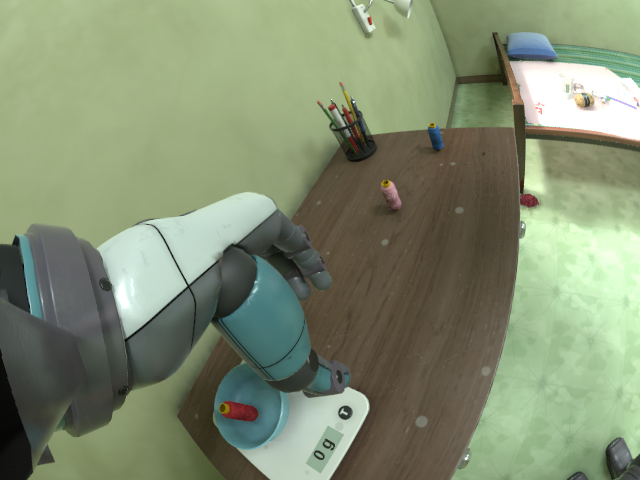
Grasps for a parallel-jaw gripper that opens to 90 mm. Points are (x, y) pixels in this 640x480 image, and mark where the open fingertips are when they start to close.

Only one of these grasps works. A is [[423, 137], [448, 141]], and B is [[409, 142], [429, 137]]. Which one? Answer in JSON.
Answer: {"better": "A", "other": "finger_hits_object"}

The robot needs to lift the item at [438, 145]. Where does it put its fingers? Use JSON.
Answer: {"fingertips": [[425, 140], [446, 136]]}

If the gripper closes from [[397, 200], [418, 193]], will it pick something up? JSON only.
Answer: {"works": false, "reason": "finger_hits_object"}

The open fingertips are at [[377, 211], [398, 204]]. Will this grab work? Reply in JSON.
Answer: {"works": false, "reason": "slips"}

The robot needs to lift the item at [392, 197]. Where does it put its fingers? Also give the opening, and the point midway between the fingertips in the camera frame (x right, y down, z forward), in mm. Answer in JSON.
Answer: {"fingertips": [[379, 201], [403, 191]], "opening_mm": 44, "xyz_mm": [120, -72, 416]}

